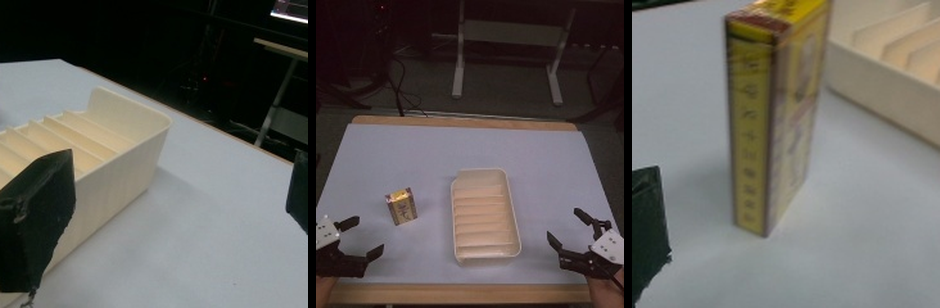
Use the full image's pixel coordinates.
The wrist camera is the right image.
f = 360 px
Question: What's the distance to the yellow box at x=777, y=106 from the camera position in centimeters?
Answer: 15.0cm

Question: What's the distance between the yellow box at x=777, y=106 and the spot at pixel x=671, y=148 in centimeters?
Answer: 14.2cm

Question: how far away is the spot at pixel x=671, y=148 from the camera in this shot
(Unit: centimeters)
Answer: 26.6cm

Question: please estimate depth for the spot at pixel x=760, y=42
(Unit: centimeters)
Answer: 13.4cm

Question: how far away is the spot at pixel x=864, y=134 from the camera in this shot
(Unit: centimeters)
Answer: 29.2cm

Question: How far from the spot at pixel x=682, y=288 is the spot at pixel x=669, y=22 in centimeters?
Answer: 35.0cm

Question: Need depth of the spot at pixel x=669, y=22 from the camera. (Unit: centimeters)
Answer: 43.8cm

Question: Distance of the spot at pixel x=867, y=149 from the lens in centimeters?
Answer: 27.7cm

